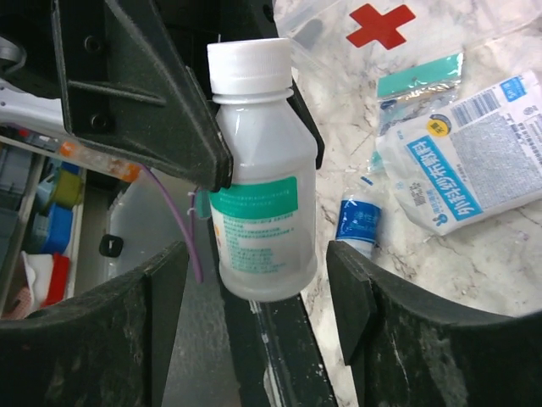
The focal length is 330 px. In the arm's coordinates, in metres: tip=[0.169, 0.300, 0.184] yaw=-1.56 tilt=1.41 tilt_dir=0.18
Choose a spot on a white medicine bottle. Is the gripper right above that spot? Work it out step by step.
White medicine bottle: at (264, 215)
Spot straight below the gripper: (424, 294)
Gap right in the image ≈ 0.029 m (measured parallel to the ground, though from here the point appears left of the landing spot)
Gap up in the image ≈ -0.001 m
Image right, in the arm's axes = (cos(yaw), sin(yaw)) = (cos(-1.56), sin(-1.56)) = (0.011, -1.000)
Image up, in the arm's axes = (-sin(yaw), cos(yaw)) = (1.000, 0.011)
Move = gap right · image right + gap up · image up = 0.029 · (0.011, -1.000) + (-0.001) · (1.000, 0.011) = (-0.001, -0.029) m
Target = tip + move = (0.169, 0.300) + (-0.001, -0.029) = (0.168, 0.271) m
Distance to move = √((-0.001)² + (-0.029)²) = 0.029 m
Lined up (within 0.02 m)? 0.029 ≥ 0.02, so no
